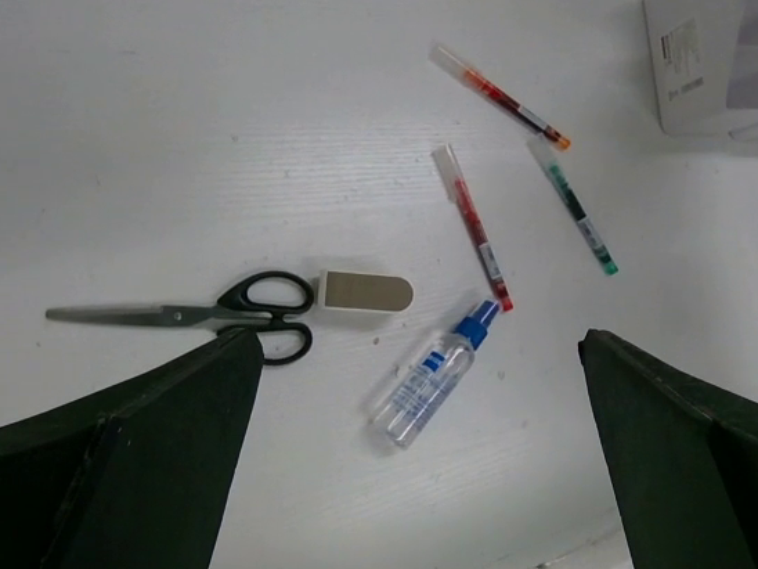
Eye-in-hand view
A horizontal scan of the image sees the blue-capped bottle at <448, 357> before the scissors. At which edge, left or right, does the scan finish?
Answer:
left
If x increases rightward in the image, is the image x of the scissors minus the image x of the blue-capped bottle at <448, 357> negative or positive?
Answer:
negative
